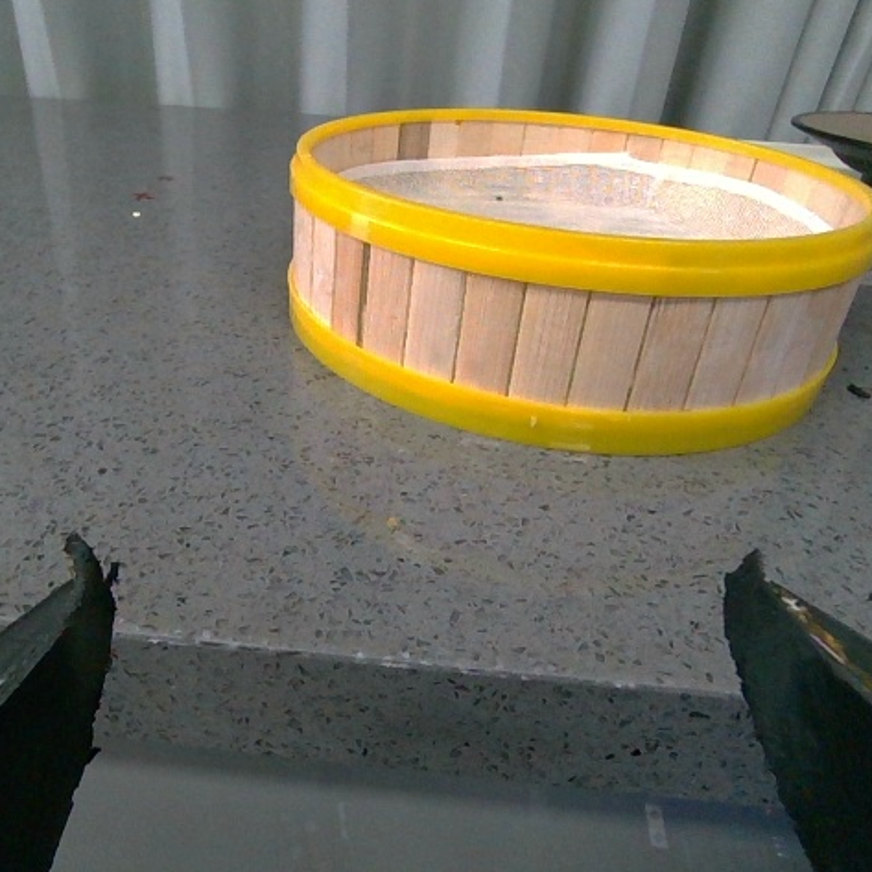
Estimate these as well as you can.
Is the separation between the yellow-rimmed wooden steamer basket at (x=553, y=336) and the tool tip below 9.2 centimetres? (Y/N) N
